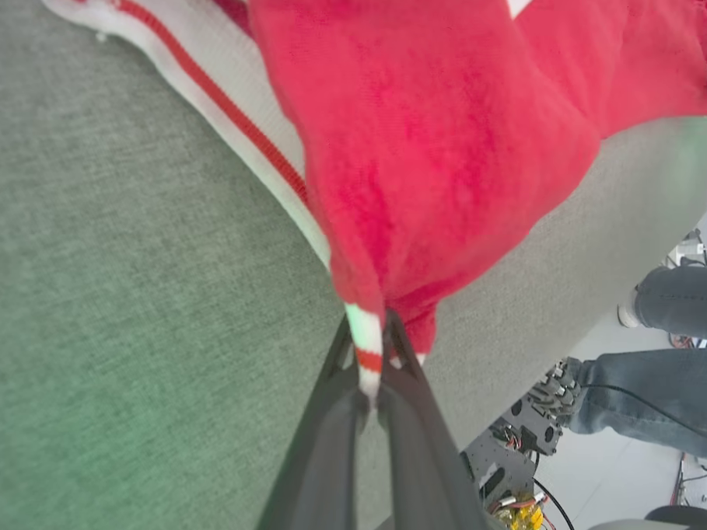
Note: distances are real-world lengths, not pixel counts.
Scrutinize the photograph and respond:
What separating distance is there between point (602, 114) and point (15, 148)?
0.245 m

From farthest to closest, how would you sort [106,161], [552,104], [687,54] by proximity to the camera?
[687,54]
[552,104]
[106,161]

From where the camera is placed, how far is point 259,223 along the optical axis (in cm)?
11.8

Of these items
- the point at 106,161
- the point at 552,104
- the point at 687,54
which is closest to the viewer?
the point at 106,161

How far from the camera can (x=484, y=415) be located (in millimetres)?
188

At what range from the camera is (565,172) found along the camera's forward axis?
0.501 feet

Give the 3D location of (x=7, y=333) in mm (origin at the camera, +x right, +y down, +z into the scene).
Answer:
(-82, 16, 94)

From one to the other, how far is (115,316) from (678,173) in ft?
1.200

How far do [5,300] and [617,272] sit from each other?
29.2 centimetres

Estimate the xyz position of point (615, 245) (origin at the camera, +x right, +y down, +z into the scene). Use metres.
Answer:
(0.168, -0.012, 0.231)

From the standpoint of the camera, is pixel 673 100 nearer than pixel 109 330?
No

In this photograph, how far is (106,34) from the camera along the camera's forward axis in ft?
0.314

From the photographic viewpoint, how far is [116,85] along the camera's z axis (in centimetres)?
9.8

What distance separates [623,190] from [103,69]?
26.9 centimetres

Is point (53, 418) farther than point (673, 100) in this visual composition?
No

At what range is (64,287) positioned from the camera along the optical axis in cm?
9.8

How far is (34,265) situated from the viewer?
9.4cm

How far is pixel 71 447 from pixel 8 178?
6.9 cm

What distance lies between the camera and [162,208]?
106 mm

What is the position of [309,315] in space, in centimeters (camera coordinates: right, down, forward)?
(-1.4, 1.7, 13.1)

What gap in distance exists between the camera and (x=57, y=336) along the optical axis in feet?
0.322

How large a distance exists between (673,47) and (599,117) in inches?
4.39

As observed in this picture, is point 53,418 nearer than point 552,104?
Yes
